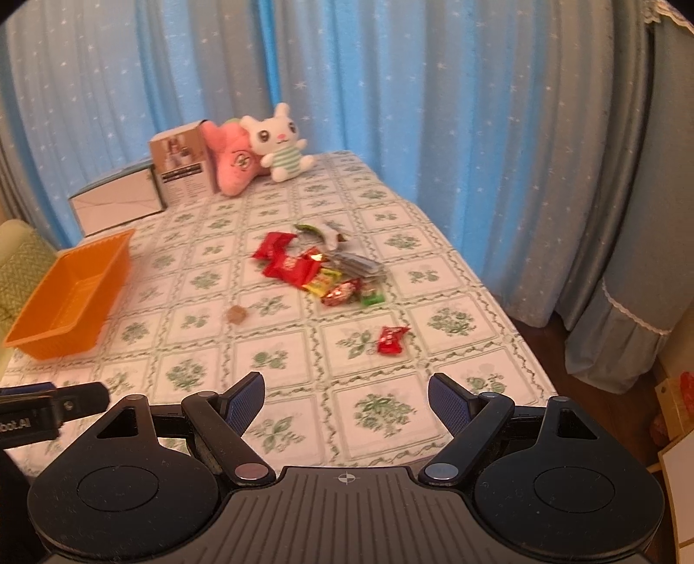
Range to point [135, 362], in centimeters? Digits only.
35
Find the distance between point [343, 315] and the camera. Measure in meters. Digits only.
0.38
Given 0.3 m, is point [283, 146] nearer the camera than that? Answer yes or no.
no
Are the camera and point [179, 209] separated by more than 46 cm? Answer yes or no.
yes
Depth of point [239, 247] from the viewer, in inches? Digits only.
21
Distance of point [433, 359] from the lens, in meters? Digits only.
0.32
